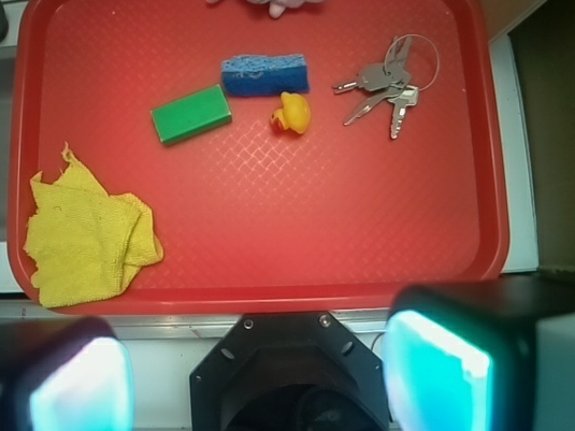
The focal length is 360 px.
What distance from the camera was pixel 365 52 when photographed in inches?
12.06

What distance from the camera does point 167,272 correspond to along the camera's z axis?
27.7 centimetres

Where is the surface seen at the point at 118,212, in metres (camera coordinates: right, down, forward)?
(-0.130, -0.002, 0.263)

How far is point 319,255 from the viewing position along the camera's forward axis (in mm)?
289

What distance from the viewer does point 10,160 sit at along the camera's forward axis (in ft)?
0.86

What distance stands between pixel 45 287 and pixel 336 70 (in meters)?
0.30

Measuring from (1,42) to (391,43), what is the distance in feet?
1.16

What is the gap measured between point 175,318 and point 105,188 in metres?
0.12

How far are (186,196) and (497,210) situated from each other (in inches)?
9.99

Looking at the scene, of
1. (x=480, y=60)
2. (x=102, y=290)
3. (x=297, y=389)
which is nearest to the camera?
(x=297, y=389)

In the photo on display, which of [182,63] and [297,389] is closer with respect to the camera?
[297,389]

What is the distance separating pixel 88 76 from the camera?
0.927ft

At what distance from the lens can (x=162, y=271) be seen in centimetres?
27.7

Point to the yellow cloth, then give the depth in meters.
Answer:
(85, 231), 0.265 meters

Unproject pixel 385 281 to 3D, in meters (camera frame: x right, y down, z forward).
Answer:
(0.079, 0.053, 0.293)

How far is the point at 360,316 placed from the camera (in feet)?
0.95

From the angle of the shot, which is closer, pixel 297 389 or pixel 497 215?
pixel 297 389

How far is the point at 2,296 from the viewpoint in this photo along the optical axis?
0.27 metres

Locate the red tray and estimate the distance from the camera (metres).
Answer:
[363,241], 0.293 metres
